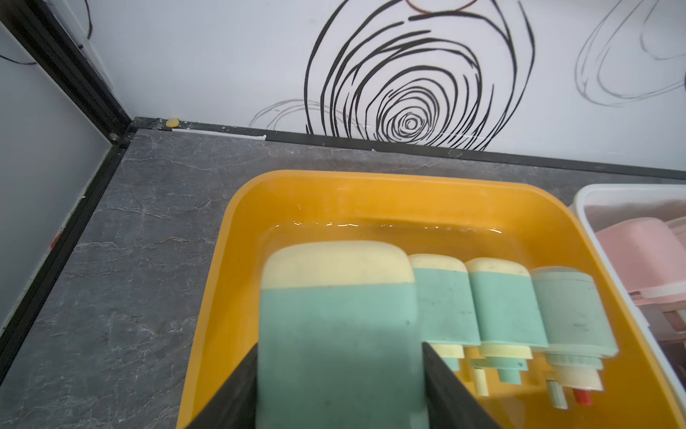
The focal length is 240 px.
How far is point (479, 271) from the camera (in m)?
0.196
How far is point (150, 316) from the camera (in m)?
0.226
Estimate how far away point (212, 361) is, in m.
0.170
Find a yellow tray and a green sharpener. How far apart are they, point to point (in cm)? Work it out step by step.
Yellow tray: pixel (371, 190), depth ~ 25.5 cm
Green sharpener: pixel (336, 315), depth ~ 7.6 cm
Difference in the image plane ~ 6.5 cm
Depth difference = 25.5 - 7.6 = 17.9 cm
Straight-line distance = sqrt(difference in the image plane**2 + depth difference**2) = sqrt(6.5**2 + 17.9**2) = 19.0 cm
